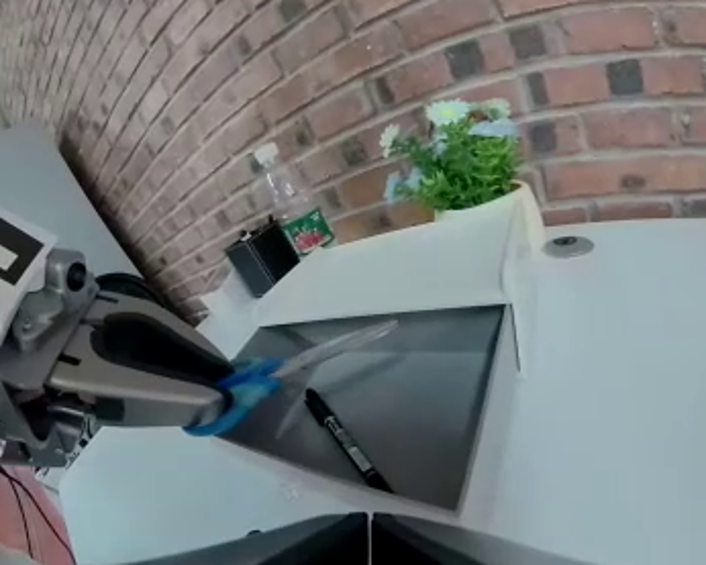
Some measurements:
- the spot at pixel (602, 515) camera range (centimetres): 9.4
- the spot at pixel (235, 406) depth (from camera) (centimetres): 17.4
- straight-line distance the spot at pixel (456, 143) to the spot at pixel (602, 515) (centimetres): 31.1
